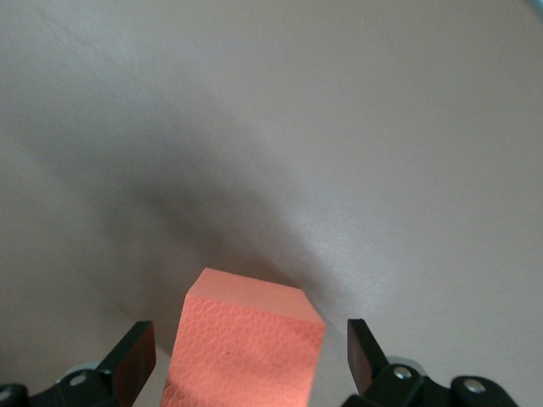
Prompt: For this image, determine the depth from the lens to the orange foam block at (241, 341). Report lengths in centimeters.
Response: 13.4

